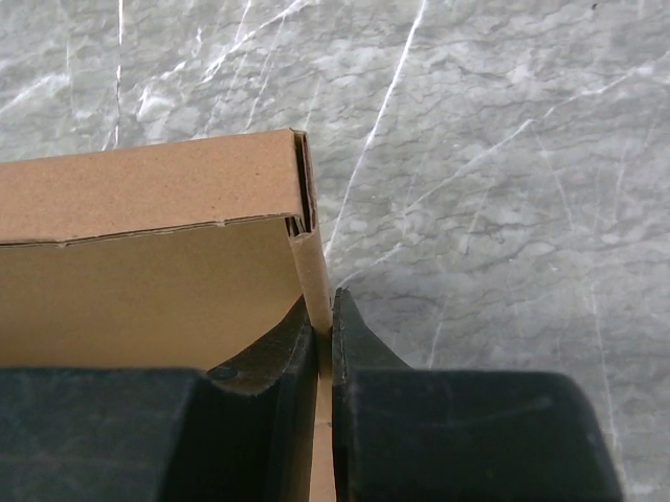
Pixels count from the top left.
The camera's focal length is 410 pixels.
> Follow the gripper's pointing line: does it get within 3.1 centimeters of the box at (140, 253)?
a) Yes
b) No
b) No
